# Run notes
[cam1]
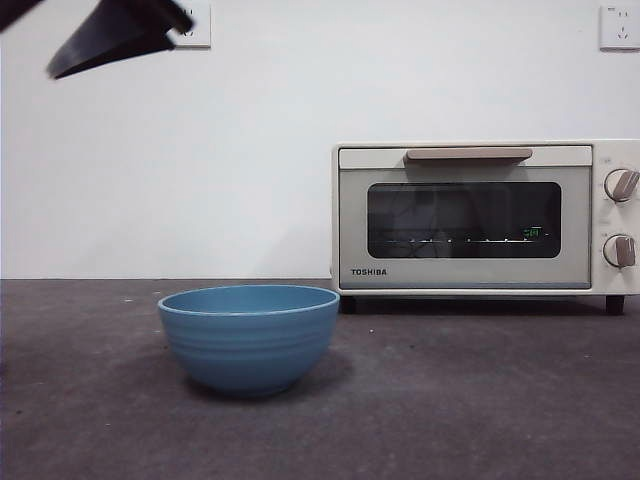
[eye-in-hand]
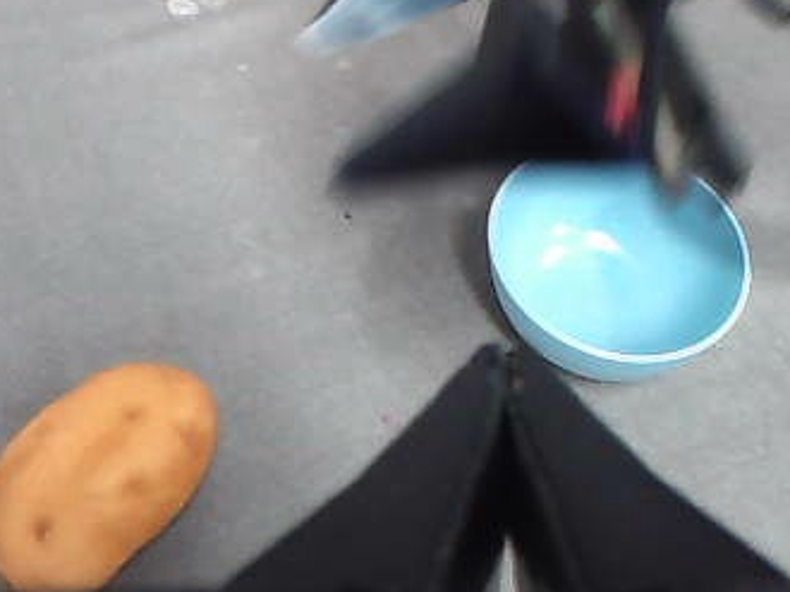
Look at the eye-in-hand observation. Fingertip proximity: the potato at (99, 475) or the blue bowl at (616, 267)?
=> The potato.
